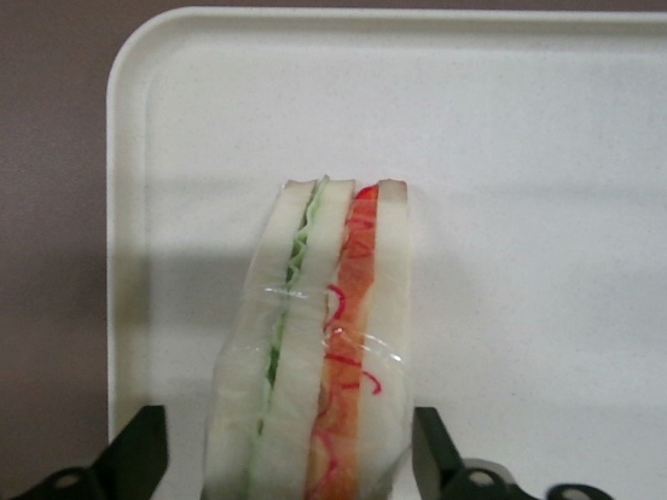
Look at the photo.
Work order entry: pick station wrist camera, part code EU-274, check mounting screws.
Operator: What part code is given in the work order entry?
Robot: EU-274
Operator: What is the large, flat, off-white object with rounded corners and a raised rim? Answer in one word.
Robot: Tray
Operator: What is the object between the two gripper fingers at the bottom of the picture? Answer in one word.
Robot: Sandwich
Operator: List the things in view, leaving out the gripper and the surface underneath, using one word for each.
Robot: Sandwich, tray
Operator: Depth check: which is nearer the camera, the surface at (114, 231) or the sandwich seen at (325, 370)?
Robot: The sandwich seen at (325, 370)
